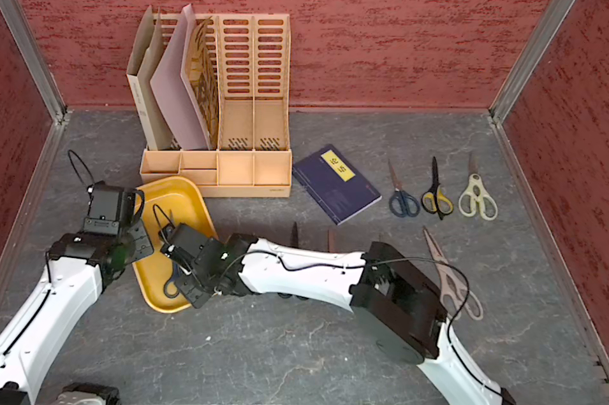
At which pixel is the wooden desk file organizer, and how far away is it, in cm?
(250, 155), 102.2 cm
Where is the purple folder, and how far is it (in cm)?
(168, 83), 95.7 cm
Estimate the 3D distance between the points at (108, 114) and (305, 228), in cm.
61.0
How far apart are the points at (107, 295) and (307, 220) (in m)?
0.44
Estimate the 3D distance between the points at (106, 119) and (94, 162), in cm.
14.4
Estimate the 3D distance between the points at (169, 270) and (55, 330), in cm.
41.2
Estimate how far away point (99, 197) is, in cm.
66.4
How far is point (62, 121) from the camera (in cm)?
124.7
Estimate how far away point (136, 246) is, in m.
0.78
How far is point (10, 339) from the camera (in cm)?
46.4
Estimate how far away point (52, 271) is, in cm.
55.4
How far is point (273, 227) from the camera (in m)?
1.01
